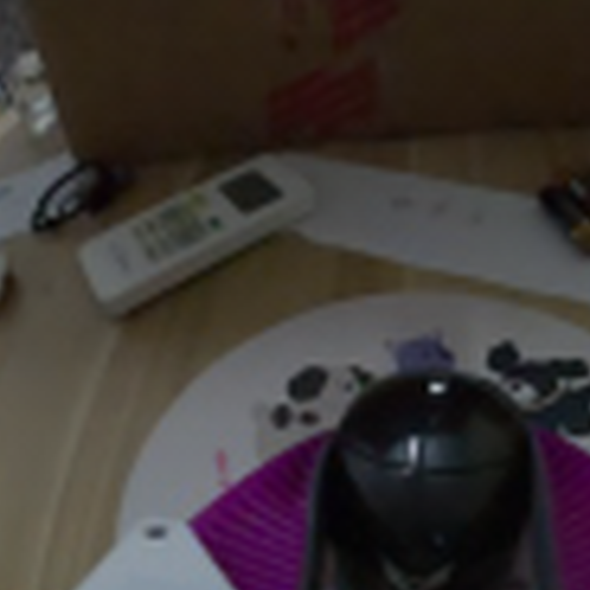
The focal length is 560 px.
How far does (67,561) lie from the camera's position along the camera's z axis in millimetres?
195

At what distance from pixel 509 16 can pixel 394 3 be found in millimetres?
74

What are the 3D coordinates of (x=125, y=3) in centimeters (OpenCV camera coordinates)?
(-11.5, -17.4, 30.5)

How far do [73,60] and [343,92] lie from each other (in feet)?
0.614

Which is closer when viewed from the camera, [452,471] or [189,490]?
[452,471]

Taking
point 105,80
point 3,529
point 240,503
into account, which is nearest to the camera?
point 240,503

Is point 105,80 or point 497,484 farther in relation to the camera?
point 105,80

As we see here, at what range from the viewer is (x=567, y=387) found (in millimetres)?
213

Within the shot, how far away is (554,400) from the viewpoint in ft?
0.691

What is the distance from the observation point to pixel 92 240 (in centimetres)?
31.0

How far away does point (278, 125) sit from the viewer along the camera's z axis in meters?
0.367

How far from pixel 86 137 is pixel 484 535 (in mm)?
366

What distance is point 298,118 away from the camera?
36.3 centimetres

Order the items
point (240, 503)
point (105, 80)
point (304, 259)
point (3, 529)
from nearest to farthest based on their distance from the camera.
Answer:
point (240, 503) < point (3, 529) < point (304, 259) < point (105, 80)

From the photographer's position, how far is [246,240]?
304 mm

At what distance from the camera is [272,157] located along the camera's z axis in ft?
1.238

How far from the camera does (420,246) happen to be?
0.293 meters

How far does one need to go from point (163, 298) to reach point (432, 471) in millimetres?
198

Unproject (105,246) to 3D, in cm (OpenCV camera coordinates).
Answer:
(-10.8, -2.4, 30.4)

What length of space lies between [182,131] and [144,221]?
3.61 inches

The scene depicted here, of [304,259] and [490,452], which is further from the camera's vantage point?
[304,259]

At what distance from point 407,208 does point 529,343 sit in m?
0.118

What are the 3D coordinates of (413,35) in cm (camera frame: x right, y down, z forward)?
(6.8, -15.8, 31.2)
